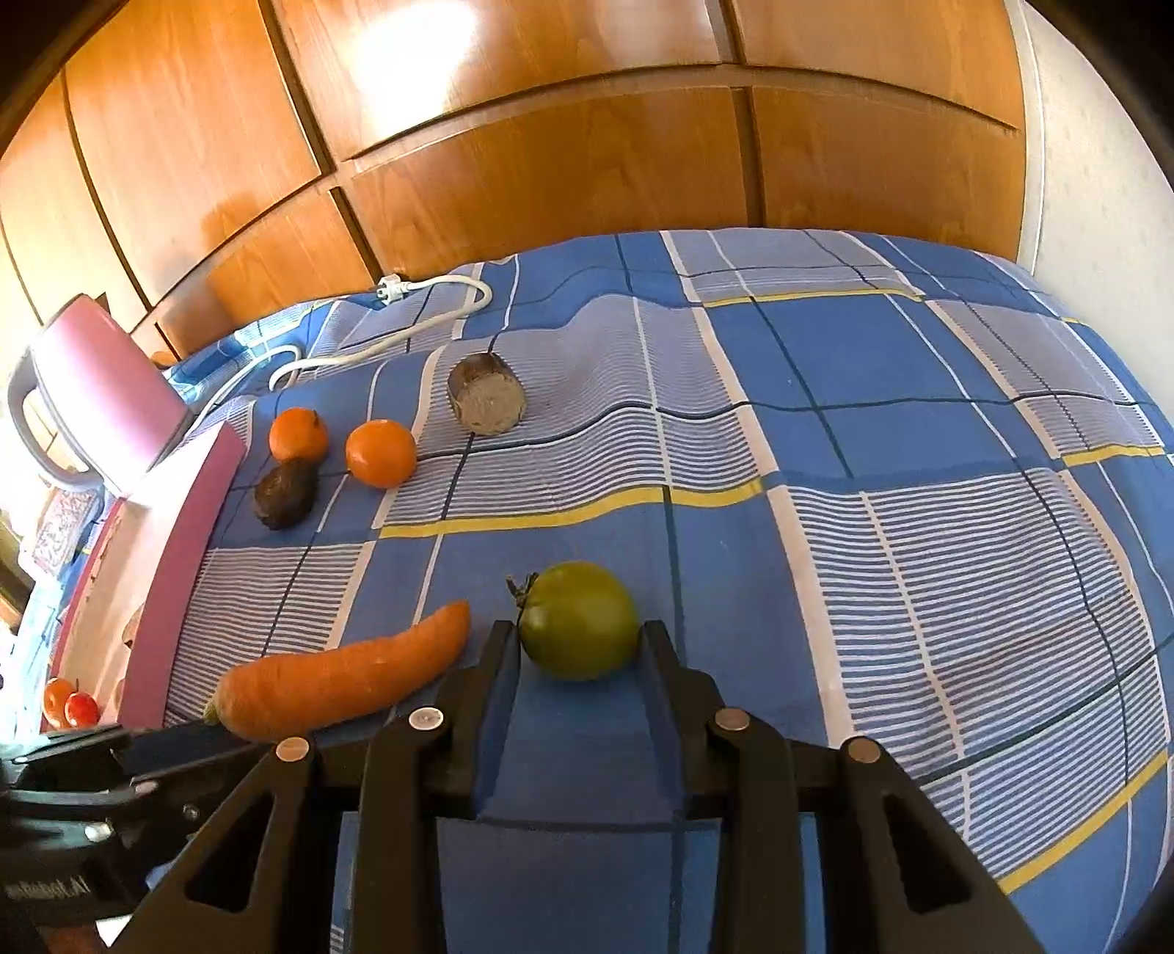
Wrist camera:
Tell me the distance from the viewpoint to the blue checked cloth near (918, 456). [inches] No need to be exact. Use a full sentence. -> The range from the camera to the blue checked cloth near (918, 456) is 6 in.
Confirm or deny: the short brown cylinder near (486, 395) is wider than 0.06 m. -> Nope
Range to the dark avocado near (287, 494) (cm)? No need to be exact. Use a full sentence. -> Looking through the camera, the dark avocado near (287, 494) is about 20 cm away.
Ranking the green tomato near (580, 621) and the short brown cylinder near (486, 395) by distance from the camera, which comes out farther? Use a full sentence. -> Between the short brown cylinder near (486, 395) and the green tomato near (580, 621), the one that lies farther from the camera is the short brown cylinder.
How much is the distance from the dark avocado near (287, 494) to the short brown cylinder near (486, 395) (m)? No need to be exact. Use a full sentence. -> From the dark avocado near (287, 494) to the short brown cylinder near (486, 395) it is 0.12 m.
